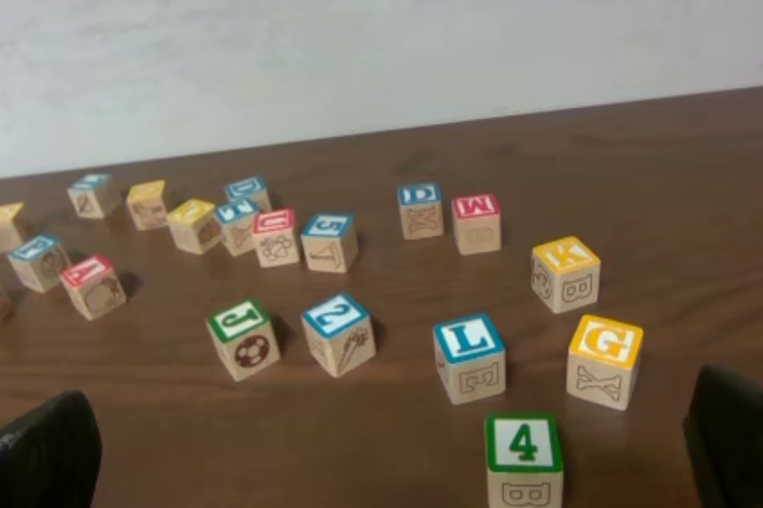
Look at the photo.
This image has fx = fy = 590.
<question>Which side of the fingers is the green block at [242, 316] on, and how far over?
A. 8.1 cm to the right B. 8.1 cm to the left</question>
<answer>B.</answer>
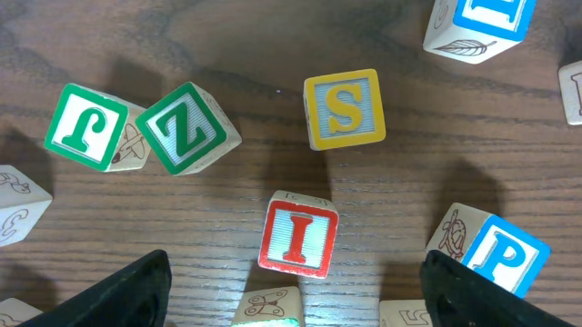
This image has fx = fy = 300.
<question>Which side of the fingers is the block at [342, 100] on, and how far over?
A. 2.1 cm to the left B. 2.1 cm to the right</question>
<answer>B.</answer>
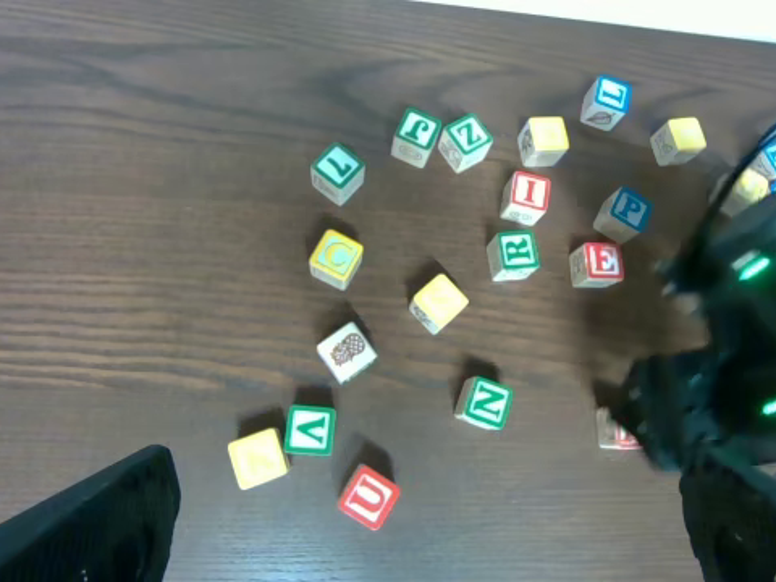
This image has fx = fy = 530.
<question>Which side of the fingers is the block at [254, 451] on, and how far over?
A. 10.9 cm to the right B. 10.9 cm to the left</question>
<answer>B.</answer>
